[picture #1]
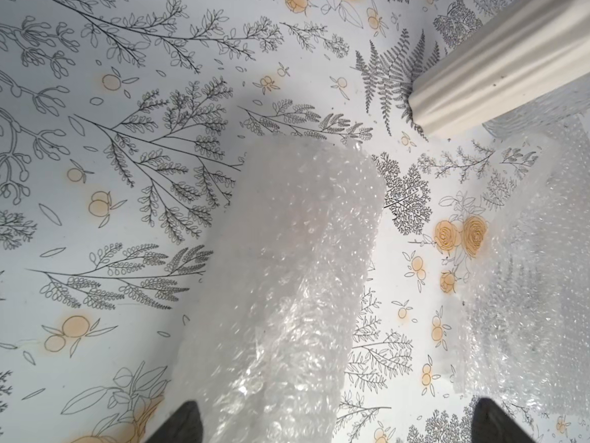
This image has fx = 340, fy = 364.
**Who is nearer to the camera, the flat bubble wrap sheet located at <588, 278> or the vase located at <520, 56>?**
the vase

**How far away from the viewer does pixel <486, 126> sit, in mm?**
333 mm

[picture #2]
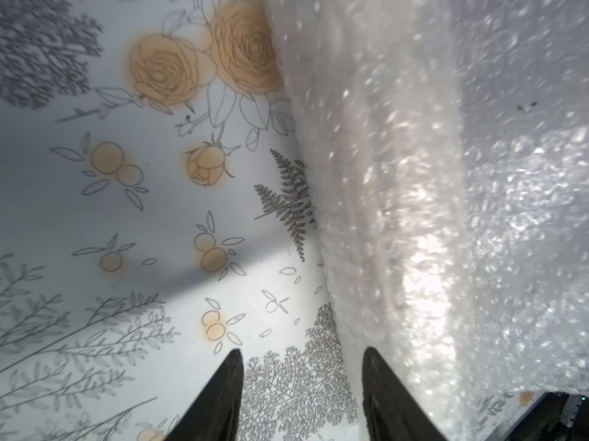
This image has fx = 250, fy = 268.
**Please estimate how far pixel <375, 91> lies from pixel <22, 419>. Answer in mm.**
186 mm

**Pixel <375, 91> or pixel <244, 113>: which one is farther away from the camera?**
pixel <244, 113>

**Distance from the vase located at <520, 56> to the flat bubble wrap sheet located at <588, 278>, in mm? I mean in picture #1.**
335 mm

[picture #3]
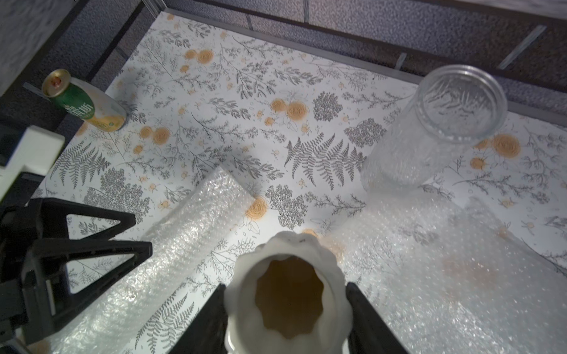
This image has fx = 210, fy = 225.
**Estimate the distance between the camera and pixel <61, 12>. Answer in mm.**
438 mm

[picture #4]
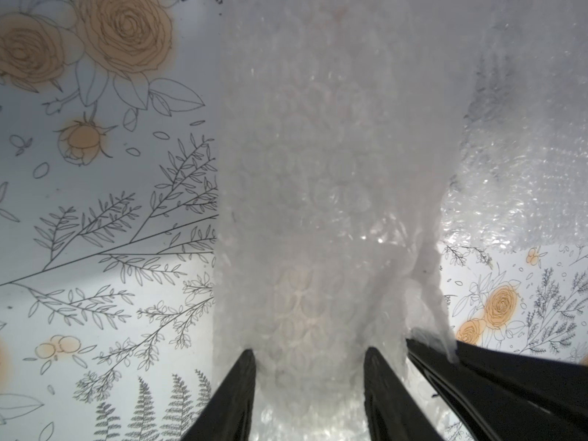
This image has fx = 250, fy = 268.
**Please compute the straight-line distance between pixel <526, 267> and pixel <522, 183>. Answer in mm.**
77 mm

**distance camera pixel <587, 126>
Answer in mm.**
206 mm

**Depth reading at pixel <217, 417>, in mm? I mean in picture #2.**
67 mm

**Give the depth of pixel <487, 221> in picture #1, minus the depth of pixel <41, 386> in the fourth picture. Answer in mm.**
188 mm

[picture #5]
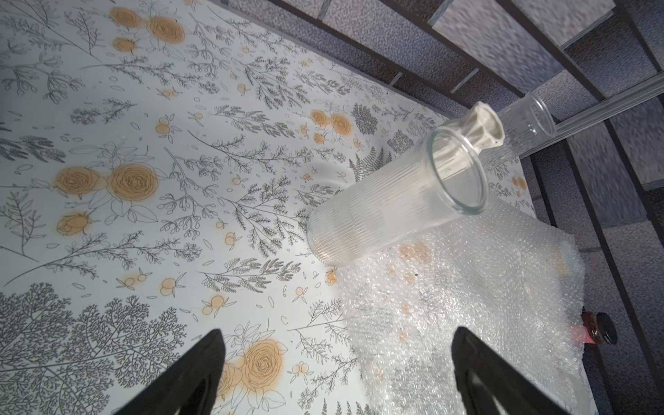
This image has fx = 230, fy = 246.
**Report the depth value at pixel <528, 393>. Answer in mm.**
63 mm

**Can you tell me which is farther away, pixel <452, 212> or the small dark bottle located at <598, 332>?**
the small dark bottle located at <598, 332>

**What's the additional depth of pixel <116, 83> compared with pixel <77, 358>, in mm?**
69 mm

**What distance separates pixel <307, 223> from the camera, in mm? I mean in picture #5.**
316 mm

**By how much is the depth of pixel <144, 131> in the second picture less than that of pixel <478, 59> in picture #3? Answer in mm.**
243 mm

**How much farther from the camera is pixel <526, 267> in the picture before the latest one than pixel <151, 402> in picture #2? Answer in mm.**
92 mm

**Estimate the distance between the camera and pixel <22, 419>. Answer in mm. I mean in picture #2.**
108 mm

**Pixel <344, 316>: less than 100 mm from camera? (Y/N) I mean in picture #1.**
N

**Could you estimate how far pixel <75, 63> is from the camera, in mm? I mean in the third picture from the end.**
484 mm

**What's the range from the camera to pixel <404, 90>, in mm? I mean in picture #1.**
299 mm

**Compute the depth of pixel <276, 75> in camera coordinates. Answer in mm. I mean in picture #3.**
447 mm

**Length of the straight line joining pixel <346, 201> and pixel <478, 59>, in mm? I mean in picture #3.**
320 mm

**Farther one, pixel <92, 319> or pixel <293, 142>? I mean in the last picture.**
pixel <293, 142>

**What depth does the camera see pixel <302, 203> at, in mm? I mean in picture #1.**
175 mm

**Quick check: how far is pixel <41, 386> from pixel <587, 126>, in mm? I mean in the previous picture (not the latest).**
431 mm

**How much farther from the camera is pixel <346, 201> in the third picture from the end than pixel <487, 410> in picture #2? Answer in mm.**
116 mm

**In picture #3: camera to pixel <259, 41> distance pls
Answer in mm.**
479 mm

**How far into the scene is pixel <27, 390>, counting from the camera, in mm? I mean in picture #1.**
185 mm

